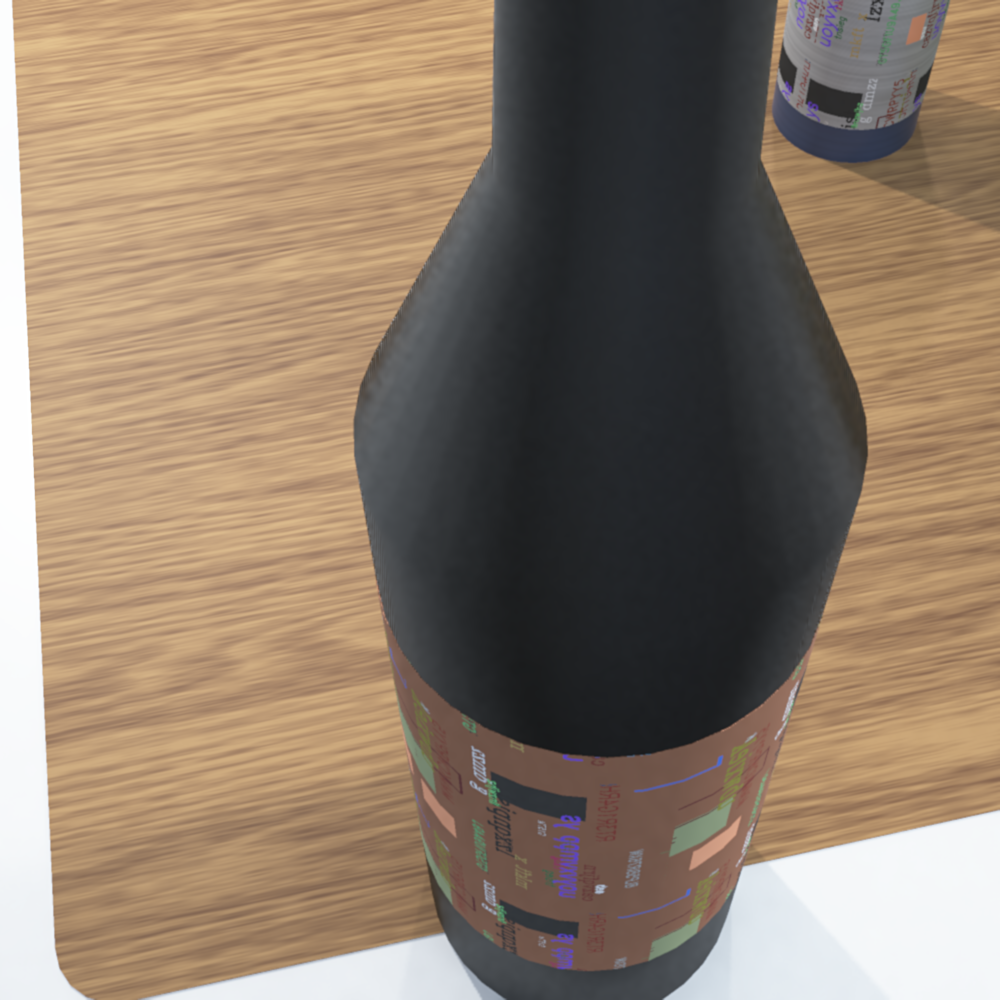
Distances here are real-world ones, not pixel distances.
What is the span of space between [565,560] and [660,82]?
0.218 feet

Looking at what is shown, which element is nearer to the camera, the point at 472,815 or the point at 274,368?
the point at 472,815

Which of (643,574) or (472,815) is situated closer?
(643,574)

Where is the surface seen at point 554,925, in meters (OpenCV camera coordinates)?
(0.011, 0.085, 0.297)

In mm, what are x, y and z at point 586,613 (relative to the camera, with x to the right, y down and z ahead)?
(11, 15, 196)

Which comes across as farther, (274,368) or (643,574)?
(274,368)

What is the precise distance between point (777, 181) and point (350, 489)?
0.19 meters

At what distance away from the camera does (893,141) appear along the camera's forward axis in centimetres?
50.9

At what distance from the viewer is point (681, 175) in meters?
0.16

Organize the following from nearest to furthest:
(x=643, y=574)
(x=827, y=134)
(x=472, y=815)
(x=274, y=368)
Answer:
(x=643, y=574) < (x=472, y=815) < (x=274, y=368) < (x=827, y=134)

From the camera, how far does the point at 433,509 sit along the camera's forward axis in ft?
0.66

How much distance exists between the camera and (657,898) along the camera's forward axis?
0.29 metres

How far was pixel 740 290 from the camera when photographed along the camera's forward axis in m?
0.18

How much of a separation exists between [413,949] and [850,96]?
306mm

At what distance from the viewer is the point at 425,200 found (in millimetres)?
507

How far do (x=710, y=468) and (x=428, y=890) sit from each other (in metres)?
0.22

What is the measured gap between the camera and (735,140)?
16.1 cm

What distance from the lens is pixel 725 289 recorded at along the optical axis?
0.17m

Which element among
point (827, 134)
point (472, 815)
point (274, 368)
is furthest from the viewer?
point (827, 134)

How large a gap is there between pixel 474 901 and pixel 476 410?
154mm

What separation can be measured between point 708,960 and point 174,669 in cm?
16.2

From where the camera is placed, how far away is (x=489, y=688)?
220 mm

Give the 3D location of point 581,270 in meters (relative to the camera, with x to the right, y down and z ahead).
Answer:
(0.009, -0.026, 0.171)
